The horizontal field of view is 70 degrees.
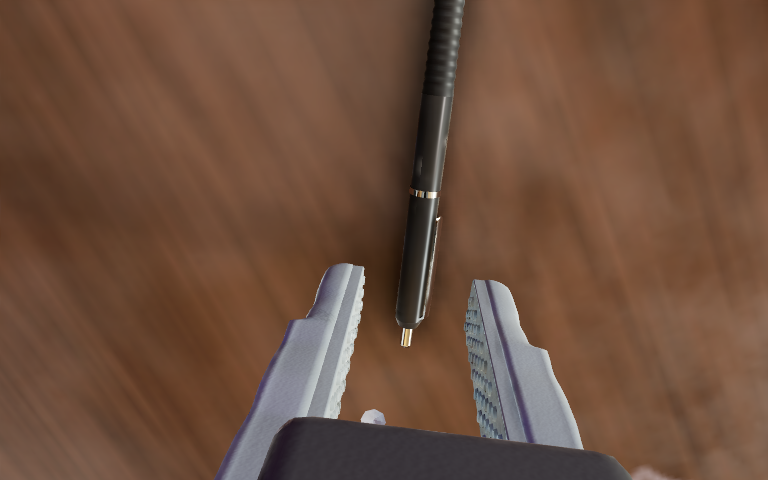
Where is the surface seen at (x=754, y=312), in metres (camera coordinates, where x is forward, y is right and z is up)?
(0.194, 0.131, -0.026)

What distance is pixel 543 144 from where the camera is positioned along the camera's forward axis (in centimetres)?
17.9

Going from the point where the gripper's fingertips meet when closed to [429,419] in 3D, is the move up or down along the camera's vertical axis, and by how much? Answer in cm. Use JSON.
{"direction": "down", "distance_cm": 5.4}

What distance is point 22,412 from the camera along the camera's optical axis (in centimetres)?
23.0

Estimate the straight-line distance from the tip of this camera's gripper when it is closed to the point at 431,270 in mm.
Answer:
20

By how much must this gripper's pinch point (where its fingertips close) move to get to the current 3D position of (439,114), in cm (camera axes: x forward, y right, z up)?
(0.0, 0.7, 5.6)

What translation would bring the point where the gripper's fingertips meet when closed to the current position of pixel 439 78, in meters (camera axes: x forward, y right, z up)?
(-0.003, 0.007, 0.066)

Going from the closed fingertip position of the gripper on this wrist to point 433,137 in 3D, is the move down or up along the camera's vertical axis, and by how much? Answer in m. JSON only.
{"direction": "up", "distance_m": 0.049}

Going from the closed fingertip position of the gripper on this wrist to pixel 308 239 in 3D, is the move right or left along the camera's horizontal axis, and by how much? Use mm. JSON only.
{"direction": "left", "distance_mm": 36}

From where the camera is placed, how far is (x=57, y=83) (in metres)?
0.182

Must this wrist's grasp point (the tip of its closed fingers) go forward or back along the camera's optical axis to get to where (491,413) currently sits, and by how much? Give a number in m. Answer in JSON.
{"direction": "back", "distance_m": 0.057}

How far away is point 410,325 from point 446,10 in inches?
4.05

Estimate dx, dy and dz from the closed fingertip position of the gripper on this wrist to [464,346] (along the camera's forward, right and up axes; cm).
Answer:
(3.8, 2.1, -2.3)

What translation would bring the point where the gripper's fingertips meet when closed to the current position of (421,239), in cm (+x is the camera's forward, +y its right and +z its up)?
(1.4, 0.3, 1.8)

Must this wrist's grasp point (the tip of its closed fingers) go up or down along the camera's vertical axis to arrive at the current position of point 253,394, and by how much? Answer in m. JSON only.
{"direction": "down", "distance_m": 0.044}

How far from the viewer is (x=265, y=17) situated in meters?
0.171

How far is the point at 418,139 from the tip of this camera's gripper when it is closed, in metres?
0.049

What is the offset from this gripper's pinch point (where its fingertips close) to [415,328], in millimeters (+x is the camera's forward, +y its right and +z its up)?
(37, 2, -16)
